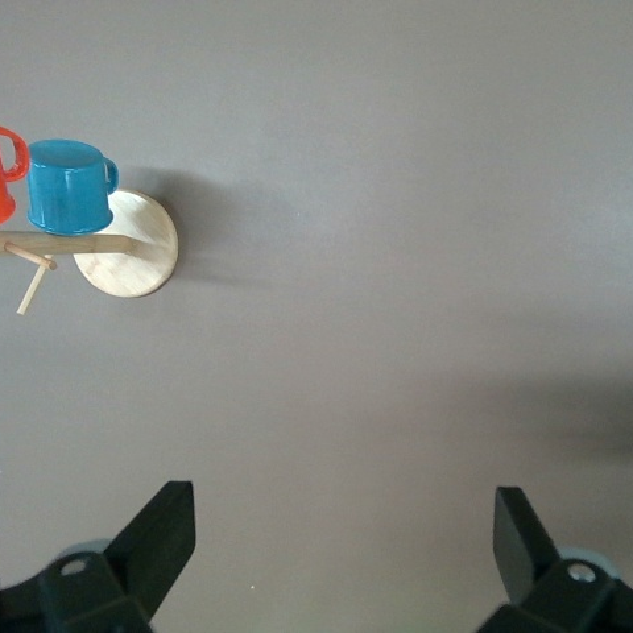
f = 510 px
How far must you still advance to be level with the blue cup located at 73,178?

31.6 cm

What is the two-direction offset between the gripper axis and the blue cup located at 73,178?

left by 26.9 cm, then up by 16.7 cm

